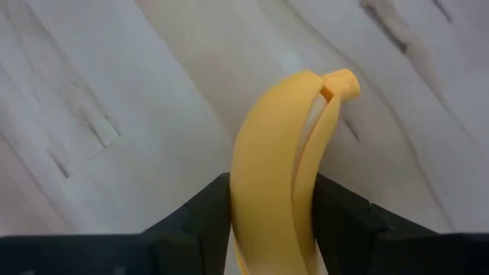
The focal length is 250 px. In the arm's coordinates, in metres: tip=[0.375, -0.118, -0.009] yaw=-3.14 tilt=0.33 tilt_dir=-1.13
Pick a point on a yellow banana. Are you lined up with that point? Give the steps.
Yellow banana: at (279, 168)
Where the gripper would land: (269, 181)
Error right in the picture ≈ 0.005 m
Error up in the picture ≈ 0.012 m
Picture right, in the arm's axes = (cos(yaw), sin(yaw)) = (cos(-3.14), sin(-3.14)) = (-1.000, -0.002)
Picture up, in the arm's axes = (-sin(yaw), cos(yaw)) = (0.002, -1.000)
Move = error right × picture right + error up × picture up = 0.005 × (-1.000, -0.002) + 0.012 × (0.002, -1.000) = (-0.005, -0.012) m
Target = tip + move = (0.375, -0.118) + (-0.005, -0.012) = (0.370, -0.130) m
Distance to move = √((-0.005)² + (-0.012)²) = 0.013 m
Lined up (within 0.02 m)? 0.013 < 0.02, so yes
